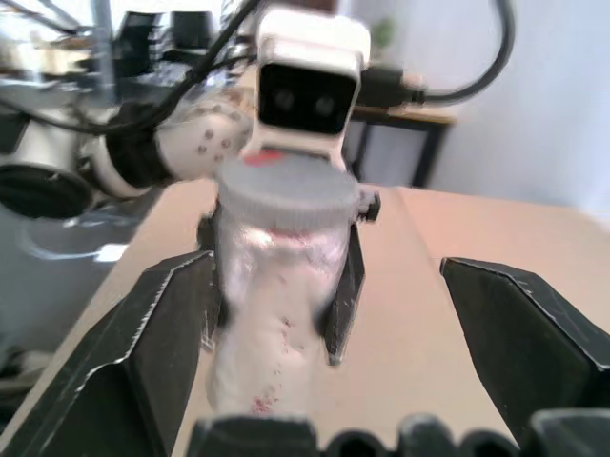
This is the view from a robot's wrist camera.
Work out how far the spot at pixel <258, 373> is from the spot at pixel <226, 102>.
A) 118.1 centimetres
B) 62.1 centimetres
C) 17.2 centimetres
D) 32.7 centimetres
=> C
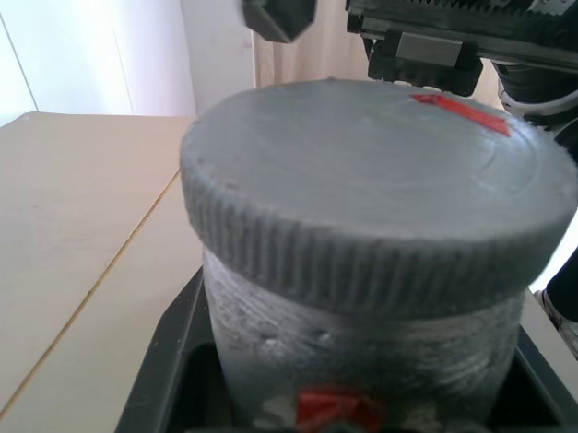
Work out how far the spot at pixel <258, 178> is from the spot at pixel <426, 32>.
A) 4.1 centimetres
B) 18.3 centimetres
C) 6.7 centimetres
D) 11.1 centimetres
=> C
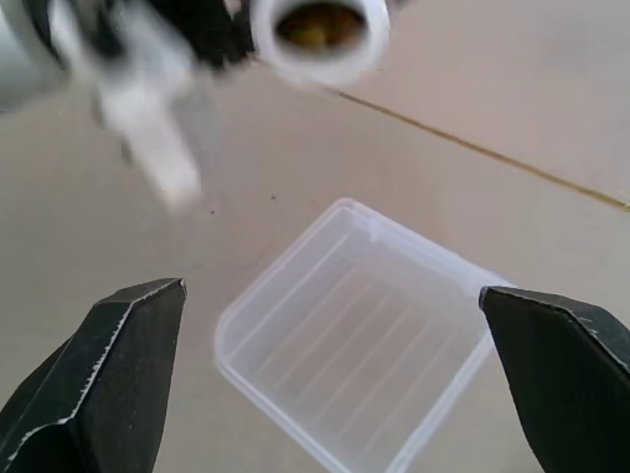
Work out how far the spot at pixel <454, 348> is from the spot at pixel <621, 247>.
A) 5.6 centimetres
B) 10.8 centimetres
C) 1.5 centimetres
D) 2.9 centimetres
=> B
